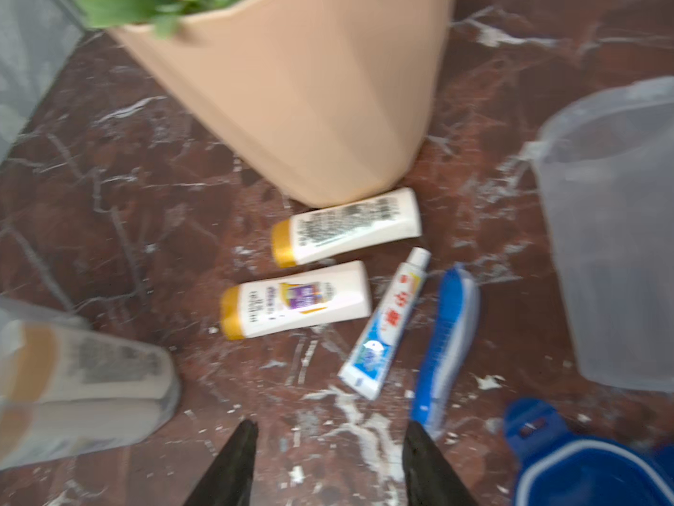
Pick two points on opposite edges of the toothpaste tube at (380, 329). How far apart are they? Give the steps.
Physical span ≈ 10.6 cm
Opposite edges: (355, 391), (415, 248)
Apparent span = √((415 − 355)² + (391 − 248)²) = 155 px
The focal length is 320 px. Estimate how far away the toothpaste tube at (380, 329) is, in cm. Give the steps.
Distance = focal length × physical span ÷ apparent span = 320 × 10.6 ÷ 155 = 21.9 cm
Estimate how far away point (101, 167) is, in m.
0.419
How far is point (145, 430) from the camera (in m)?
0.250
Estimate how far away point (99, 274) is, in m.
0.351
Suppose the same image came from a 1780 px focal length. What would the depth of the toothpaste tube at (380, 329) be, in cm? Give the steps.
Distance = focal length × physical span ÷ apparent span = 1780 × 10.6 ÷ 155 = 121.7 cm
